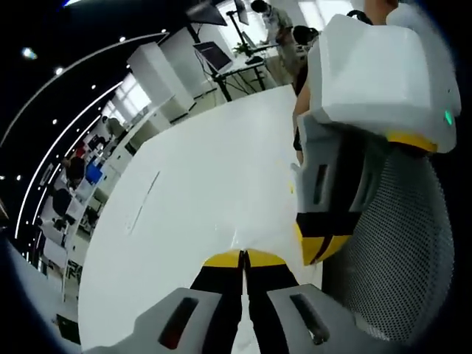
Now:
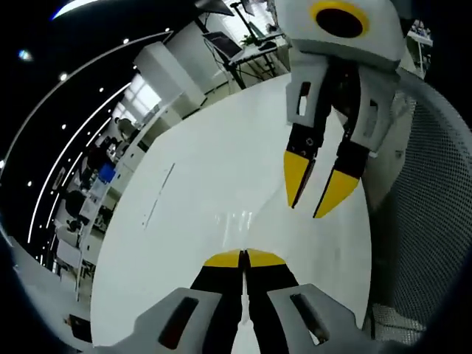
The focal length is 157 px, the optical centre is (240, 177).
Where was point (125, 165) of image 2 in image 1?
[111, 167]
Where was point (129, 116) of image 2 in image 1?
[118, 115]
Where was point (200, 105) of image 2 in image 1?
[188, 110]
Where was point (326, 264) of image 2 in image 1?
hidden
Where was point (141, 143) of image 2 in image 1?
[128, 145]
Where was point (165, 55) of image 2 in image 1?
[158, 57]
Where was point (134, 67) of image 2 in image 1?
[127, 66]
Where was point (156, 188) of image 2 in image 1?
[142, 194]
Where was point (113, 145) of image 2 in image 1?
[101, 145]
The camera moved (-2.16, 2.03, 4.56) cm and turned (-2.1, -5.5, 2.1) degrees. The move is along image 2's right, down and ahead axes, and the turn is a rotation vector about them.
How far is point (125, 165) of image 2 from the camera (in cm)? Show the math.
In image 1: (111, 167)
Lens distortion: too large to triangulate
Depth ≈ 188.9 cm
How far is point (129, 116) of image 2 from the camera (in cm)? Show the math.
In image 1: (118, 115)
Lens distortion: too large to triangulate
Depth ≈ 469.6 cm
